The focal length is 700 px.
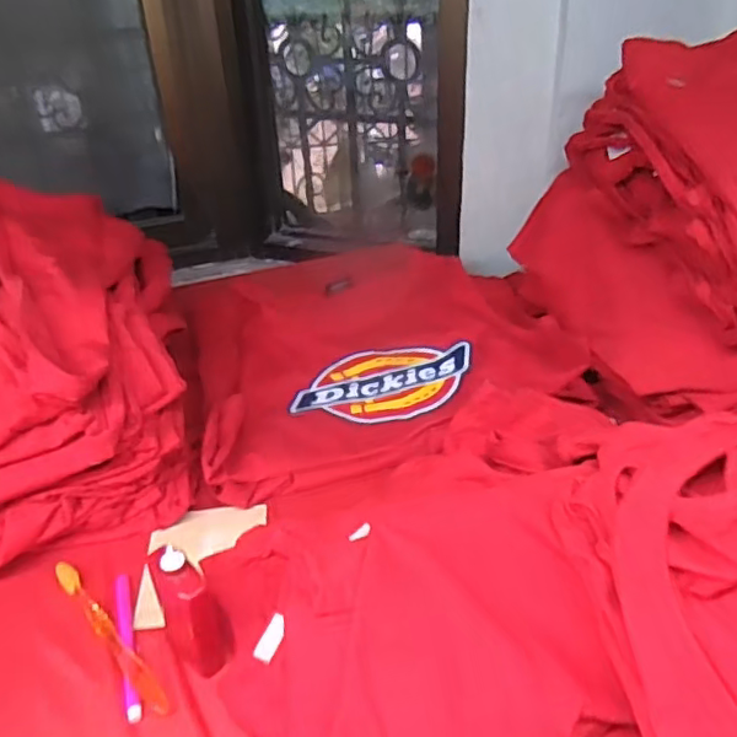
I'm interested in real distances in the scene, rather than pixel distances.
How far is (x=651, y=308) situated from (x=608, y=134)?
0.716 ft

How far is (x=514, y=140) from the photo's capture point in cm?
103.0

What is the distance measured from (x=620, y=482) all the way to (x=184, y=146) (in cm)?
103.8

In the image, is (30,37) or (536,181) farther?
(30,37)

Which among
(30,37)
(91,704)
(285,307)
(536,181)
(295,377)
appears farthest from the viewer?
(30,37)

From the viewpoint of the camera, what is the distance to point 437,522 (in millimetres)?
523

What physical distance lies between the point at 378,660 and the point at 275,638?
0.082 m

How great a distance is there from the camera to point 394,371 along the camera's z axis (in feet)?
2.787

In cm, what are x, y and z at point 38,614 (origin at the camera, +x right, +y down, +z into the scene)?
(-27.5, 20.5, 58.2)

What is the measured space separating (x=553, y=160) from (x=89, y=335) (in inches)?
28.37

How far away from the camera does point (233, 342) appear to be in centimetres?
85.6

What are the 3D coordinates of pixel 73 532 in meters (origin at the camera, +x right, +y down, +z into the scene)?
(-0.268, 0.149, 0.633)

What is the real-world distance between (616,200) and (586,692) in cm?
55.4

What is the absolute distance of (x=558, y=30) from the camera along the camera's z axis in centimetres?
92.7

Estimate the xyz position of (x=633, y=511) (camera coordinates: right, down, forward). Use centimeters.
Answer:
(17.5, 9.5, 45.9)

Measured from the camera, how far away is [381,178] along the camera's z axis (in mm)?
1410

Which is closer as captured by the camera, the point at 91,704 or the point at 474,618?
the point at 474,618

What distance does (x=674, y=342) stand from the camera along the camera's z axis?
27.19 inches

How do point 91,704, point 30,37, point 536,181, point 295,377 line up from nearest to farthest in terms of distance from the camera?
point 91,704
point 295,377
point 536,181
point 30,37

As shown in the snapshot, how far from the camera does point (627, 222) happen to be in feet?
2.586

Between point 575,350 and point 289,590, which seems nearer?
point 289,590

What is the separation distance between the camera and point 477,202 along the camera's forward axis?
3.607 ft

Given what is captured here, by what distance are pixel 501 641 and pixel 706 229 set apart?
16.47 inches
